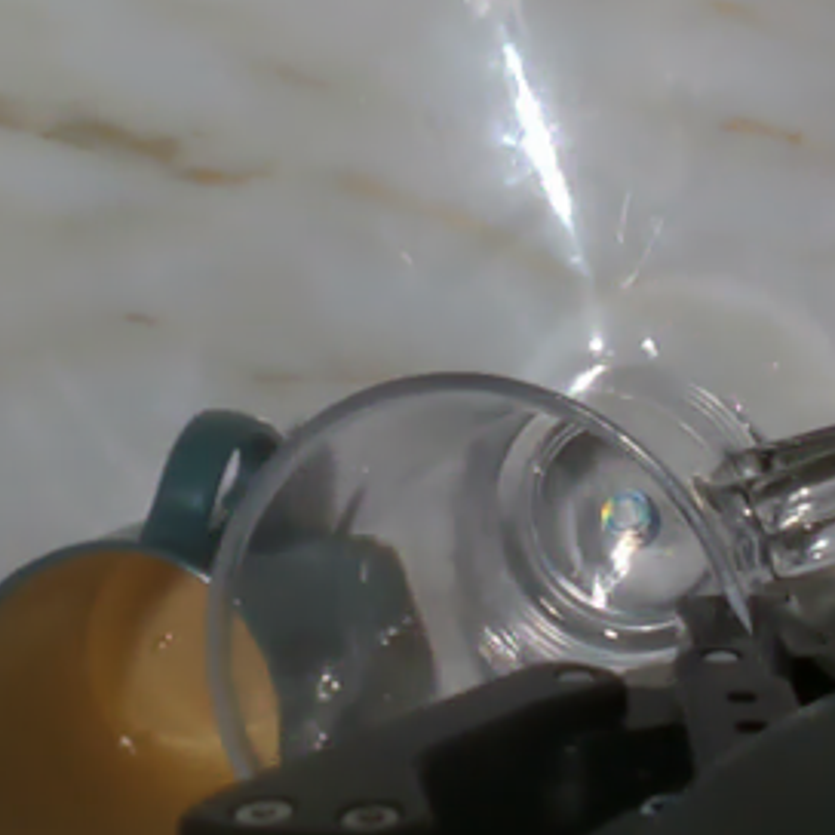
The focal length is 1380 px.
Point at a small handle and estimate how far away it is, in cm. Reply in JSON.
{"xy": [222, 437], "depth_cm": 33.0}
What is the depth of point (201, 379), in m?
0.414
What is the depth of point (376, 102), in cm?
40.8
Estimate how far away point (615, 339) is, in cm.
39.9
